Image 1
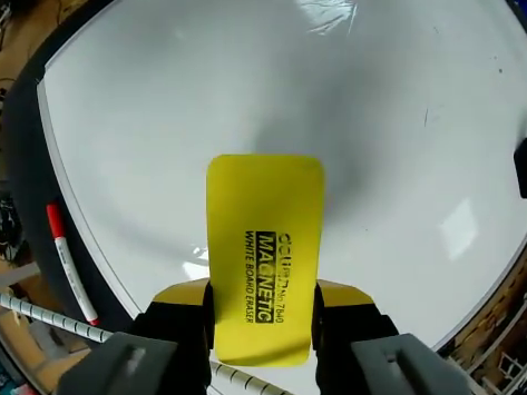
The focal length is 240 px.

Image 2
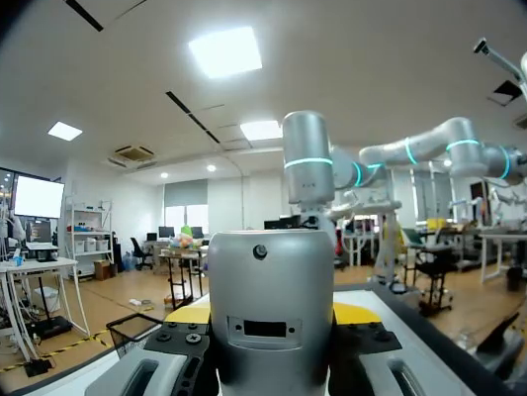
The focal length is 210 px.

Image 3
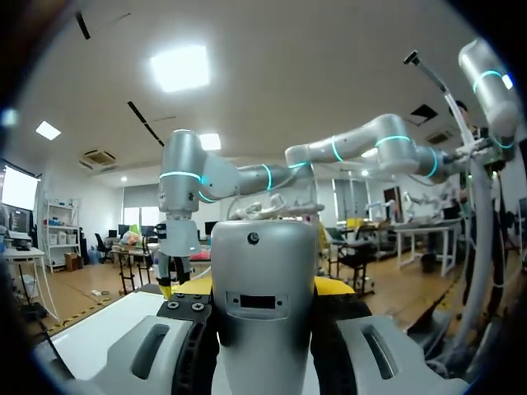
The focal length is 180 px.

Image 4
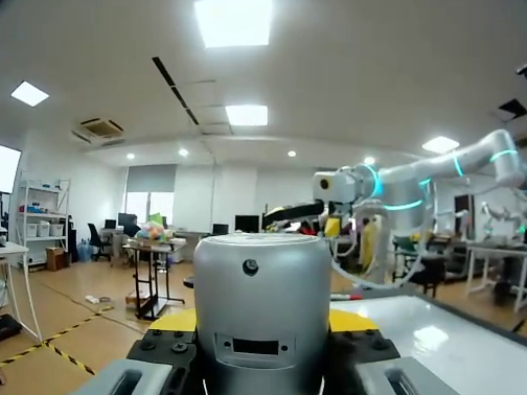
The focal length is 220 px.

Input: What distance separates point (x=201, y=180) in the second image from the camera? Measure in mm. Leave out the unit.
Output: 5736
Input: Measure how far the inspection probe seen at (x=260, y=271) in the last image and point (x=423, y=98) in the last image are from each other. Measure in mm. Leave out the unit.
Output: 3222
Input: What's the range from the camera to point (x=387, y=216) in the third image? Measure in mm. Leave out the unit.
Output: 4675
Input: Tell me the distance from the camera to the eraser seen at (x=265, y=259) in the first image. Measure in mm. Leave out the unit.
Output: 98
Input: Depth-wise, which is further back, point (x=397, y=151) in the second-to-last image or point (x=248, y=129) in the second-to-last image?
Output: point (x=248, y=129) in the second-to-last image
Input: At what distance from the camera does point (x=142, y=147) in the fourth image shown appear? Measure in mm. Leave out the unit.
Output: 4046
